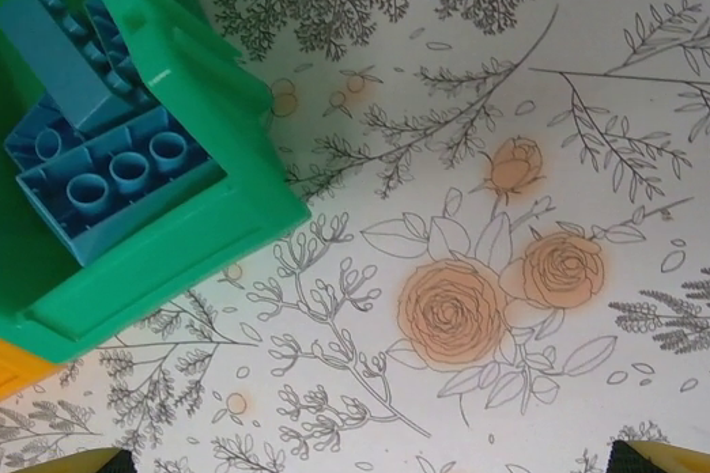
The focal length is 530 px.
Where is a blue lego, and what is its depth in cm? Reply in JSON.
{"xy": [114, 182], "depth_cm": 18.7}
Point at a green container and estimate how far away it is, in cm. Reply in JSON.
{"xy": [0, 273], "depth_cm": 19.0}
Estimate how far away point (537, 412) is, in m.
0.185
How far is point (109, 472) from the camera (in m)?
0.084
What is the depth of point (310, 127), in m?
0.207
